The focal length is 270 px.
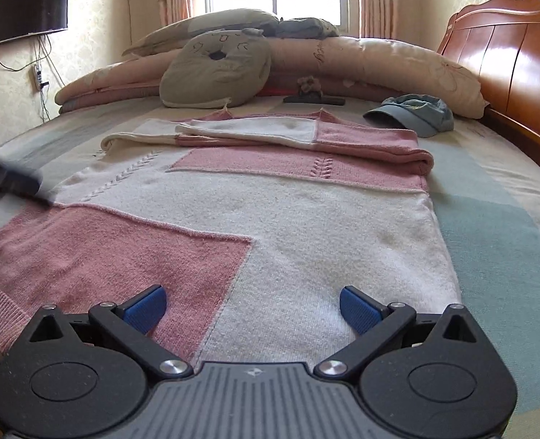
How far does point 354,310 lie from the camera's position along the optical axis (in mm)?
118

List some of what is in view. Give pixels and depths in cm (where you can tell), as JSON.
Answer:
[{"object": "grey cat-face cushion", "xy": [216, 73], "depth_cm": 60.9}, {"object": "rolled quilt", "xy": [371, 65], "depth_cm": 67.2}, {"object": "wooden headboard", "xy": [509, 60]}, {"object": "blue cap", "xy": [415, 113], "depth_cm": 47.4}]

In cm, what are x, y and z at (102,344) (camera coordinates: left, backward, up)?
(5.6, -7.1, -4.2)

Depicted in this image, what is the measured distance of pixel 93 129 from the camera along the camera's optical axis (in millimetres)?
554

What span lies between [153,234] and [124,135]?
25.1 centimetres

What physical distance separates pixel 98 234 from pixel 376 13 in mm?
2483

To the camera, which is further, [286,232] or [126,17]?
[126,17]

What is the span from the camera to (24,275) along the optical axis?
0.15m

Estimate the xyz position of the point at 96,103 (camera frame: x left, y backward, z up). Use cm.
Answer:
(78.9, -97.7, 54.3)

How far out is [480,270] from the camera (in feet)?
0.51

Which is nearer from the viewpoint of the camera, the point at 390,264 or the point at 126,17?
the point at 390,264

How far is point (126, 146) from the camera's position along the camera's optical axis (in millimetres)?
360

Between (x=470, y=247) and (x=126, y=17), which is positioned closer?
(x=470, y=247)

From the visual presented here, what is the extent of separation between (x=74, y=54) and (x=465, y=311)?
2476 mm

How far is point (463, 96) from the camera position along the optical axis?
2.030 ft

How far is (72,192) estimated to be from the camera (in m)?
0.26

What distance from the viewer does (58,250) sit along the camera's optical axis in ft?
0.56

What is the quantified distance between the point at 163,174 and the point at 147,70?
0.85 meters
